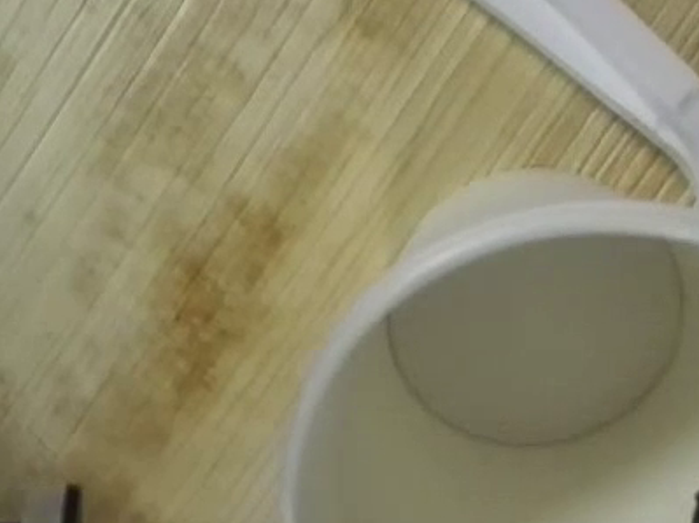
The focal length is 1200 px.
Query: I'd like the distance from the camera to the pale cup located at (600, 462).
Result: The pale cup located at (600, 462) sits about 248 mm away.
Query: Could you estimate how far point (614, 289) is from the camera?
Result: Approximately 249 mm.
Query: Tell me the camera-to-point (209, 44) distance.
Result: Point (209, 44) sits about 242 mm away.
